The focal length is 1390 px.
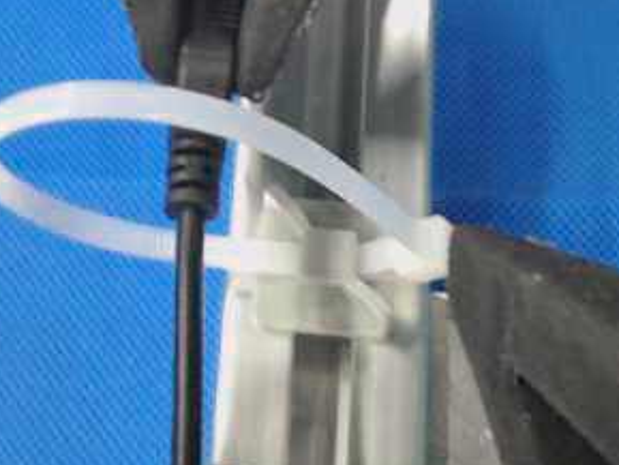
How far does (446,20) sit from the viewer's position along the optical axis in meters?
0.251

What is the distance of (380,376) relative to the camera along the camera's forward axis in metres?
0.194

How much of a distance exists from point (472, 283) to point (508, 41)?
0.106m

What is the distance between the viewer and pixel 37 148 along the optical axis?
240 millimetres

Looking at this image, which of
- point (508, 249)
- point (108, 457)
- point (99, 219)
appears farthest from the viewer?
point (108, 457)

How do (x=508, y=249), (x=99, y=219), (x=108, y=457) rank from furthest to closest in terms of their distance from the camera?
(x=108, y=457) > (x=99, y=219) > (x=508, y=249)

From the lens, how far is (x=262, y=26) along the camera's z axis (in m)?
0.158

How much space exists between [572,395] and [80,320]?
12.4cm

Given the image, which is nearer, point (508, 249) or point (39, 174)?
point (508, 249)

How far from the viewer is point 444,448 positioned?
0.194m

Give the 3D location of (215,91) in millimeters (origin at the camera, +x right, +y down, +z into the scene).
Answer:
(-11, -17, 164)

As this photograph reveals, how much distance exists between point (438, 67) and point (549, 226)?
0.036m

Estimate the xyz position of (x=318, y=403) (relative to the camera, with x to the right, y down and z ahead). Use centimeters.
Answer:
(0.1, 2.4, 19.5)

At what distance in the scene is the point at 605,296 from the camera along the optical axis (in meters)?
0.120

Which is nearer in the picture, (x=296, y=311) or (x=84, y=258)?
(x=296, y=311)

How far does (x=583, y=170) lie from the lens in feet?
0.781

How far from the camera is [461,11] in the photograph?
0.251m

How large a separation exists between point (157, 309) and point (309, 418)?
0.145ft

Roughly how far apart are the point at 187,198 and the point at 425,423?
4.7 cm

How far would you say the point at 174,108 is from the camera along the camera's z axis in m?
0.155

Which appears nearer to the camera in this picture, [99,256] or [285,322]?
[285,322]

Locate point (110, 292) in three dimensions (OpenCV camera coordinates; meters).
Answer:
(-0.033, 0.010, 0.229)
